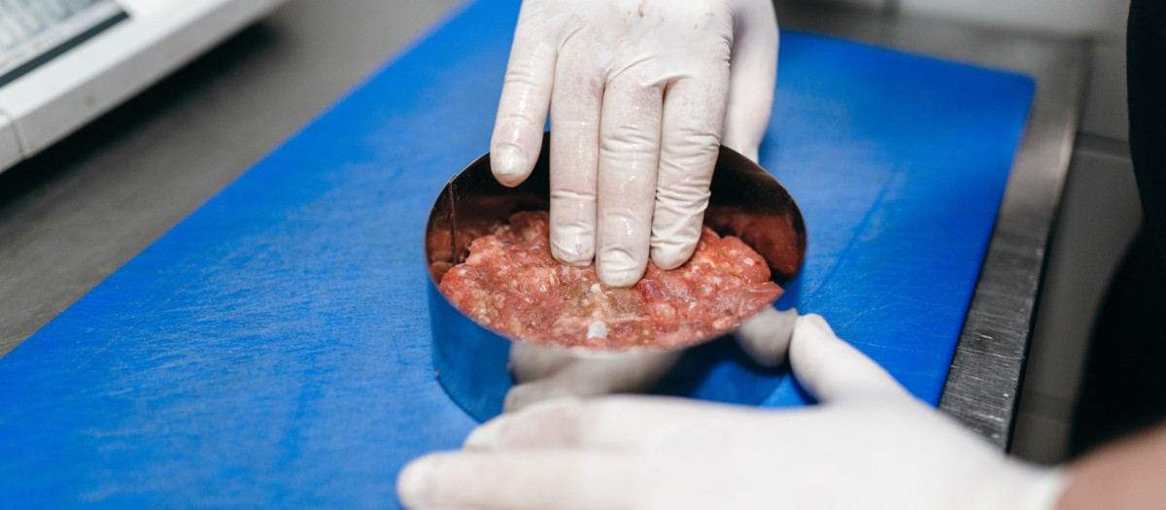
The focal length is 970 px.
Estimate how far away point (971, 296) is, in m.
0.352
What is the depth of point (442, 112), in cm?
45.0
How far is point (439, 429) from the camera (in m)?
0.306
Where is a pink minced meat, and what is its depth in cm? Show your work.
Position in the image: (600, 309)
Edge pixels: (439, 286), (780, 294)
Apparent size = √((780 - 439)² + (294 - 286)²) = 341 px
Real size ≈ 11.5 cm
Distance from the camera = focal length × real size / apparent size = 970 × 11.5 / 341 = 32.7 cm
